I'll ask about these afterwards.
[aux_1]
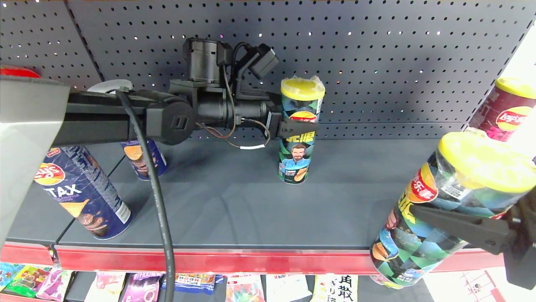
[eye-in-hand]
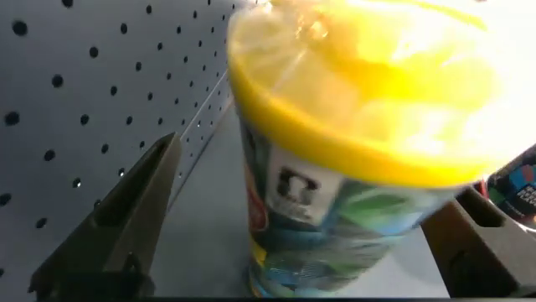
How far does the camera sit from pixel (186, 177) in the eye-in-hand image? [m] It's roughly 0.291 m from the lens.
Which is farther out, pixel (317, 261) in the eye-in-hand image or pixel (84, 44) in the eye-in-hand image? pixel (84, 44) in the eye-in-hand image
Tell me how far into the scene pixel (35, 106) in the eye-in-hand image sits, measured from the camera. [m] About 0.124 m.
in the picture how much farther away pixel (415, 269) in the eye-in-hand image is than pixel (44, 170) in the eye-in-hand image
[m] About 0.094 m further away.
